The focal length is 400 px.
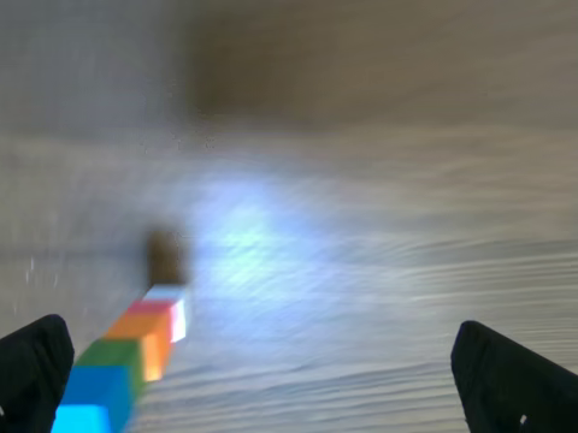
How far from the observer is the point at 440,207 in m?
0.246

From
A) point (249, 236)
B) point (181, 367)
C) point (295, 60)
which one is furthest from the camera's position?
point (181, 367)

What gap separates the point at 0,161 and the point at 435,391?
31.9 cm

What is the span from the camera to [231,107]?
225mm

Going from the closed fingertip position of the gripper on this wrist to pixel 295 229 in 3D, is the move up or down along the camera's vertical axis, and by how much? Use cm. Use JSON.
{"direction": "up", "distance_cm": 2.4}

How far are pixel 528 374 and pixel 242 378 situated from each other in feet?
0.725

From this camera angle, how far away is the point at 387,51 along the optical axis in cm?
22.4

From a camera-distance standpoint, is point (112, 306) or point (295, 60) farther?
point (112, 306)

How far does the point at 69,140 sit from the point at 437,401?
0.296 metres

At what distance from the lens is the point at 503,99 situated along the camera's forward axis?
23.4 centimetres

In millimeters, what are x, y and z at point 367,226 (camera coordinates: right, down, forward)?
(48, 6, 245)

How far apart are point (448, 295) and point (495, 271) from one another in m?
0.032

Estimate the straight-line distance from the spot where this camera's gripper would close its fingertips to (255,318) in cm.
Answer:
16.2

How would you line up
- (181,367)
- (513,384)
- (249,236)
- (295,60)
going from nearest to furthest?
(513,384), (295,60), (249,236), (181,367)

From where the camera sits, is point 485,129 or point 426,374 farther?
point 426,374

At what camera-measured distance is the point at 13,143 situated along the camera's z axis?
0.729 ft

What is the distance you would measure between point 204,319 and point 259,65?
0.161 metres

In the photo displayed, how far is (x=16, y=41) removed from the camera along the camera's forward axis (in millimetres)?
210

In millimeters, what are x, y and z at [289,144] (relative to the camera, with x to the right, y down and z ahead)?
(0, -42, 232)

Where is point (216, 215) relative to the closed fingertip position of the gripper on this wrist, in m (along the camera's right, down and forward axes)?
(-0.038, -0.032, 0.140)

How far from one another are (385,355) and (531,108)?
0.574 feet

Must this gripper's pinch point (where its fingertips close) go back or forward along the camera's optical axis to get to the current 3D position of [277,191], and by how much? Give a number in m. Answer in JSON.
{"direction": "forward", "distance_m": 0.138}

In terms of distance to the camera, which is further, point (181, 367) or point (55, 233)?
point (181, 367)

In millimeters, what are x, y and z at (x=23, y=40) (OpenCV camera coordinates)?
(-149, -99, 210)

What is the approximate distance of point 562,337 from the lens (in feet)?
0.892

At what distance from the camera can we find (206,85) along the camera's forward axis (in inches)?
8.74

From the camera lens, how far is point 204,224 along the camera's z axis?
239 millimetres
